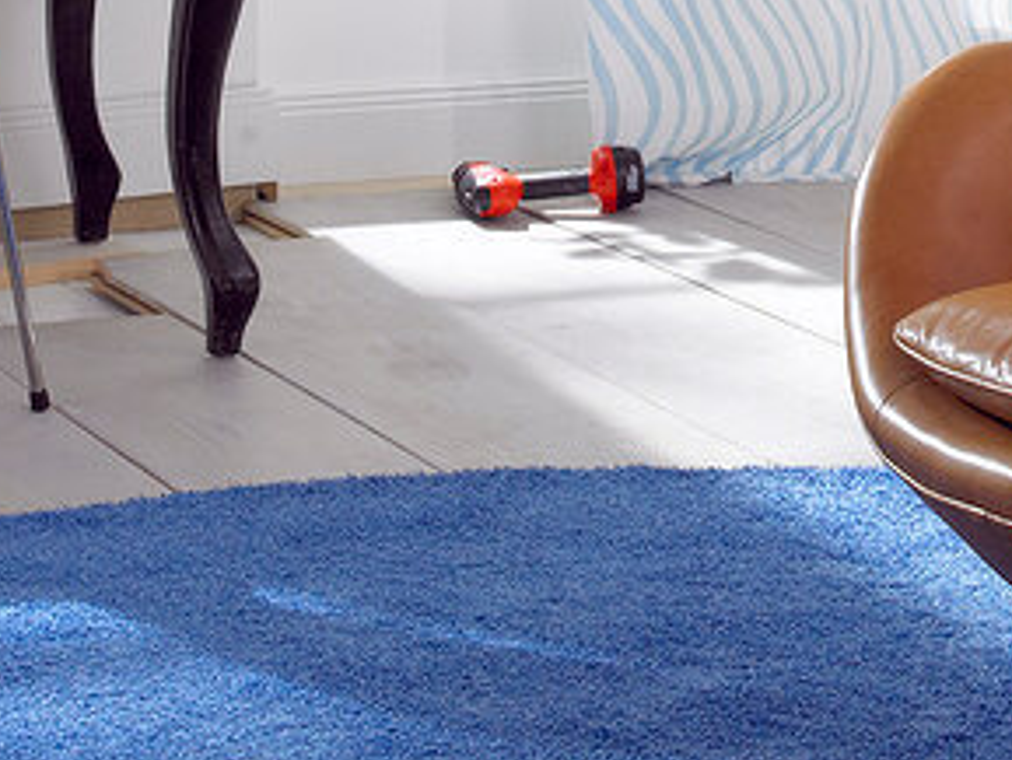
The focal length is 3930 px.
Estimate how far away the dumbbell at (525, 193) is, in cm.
517.2
